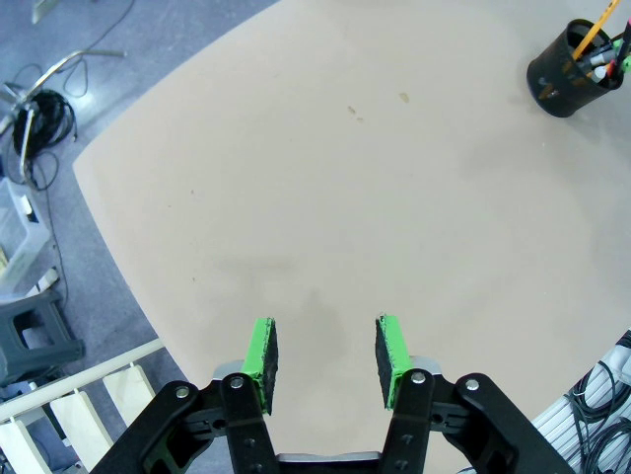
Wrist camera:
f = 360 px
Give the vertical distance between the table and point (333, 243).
0 cm.

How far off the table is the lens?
36 cm.

